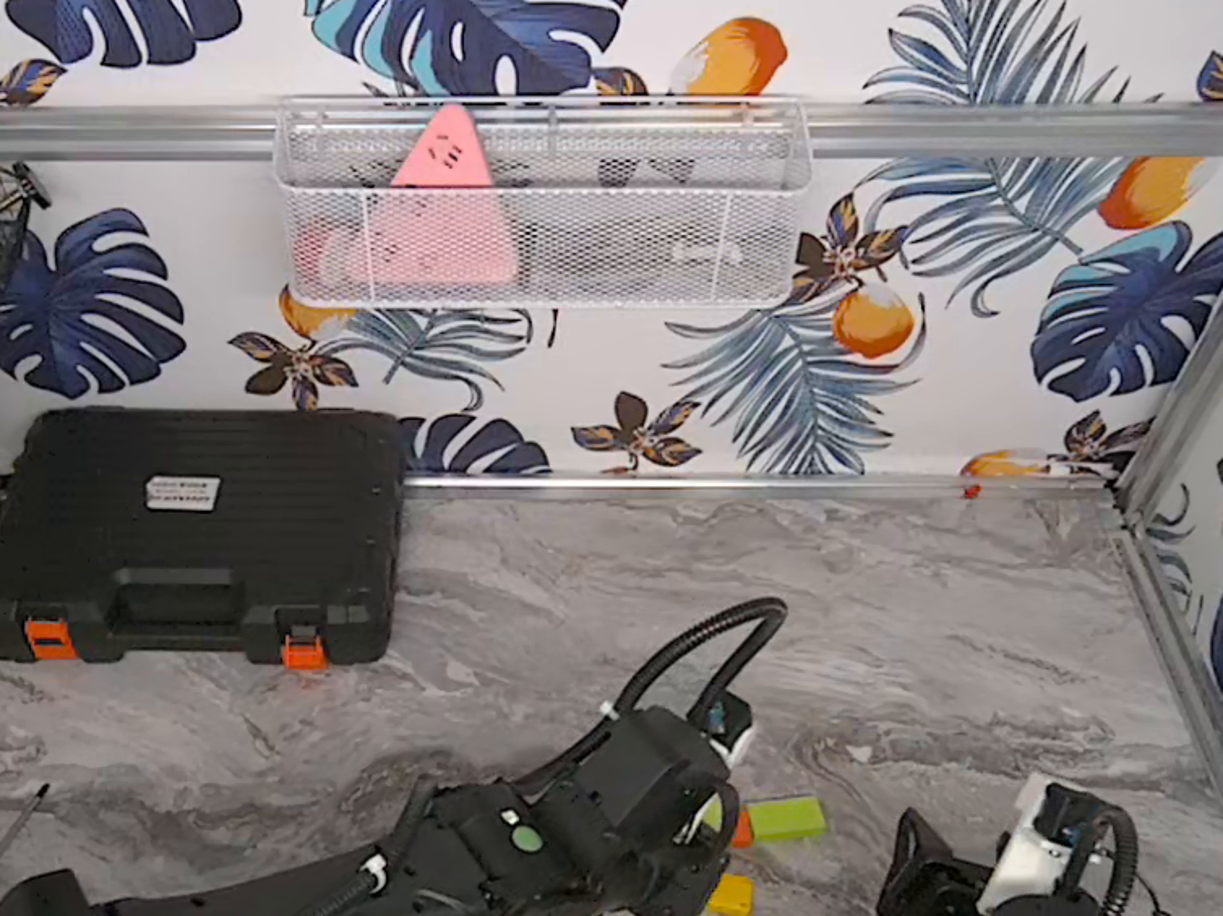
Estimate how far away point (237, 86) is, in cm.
94.3
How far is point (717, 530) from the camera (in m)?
1.211
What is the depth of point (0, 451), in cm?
124.8
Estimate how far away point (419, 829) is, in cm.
58.1
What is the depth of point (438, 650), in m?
1.113
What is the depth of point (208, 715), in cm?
107.3
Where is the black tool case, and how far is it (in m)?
(141, 535), 1.121 m
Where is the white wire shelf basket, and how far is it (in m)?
(466, 205), 0.934 m
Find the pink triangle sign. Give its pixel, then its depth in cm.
(450, 153), 90.1 cm
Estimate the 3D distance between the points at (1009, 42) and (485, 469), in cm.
61.2
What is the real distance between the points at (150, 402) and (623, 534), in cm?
48.9
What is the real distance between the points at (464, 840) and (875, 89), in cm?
70.5
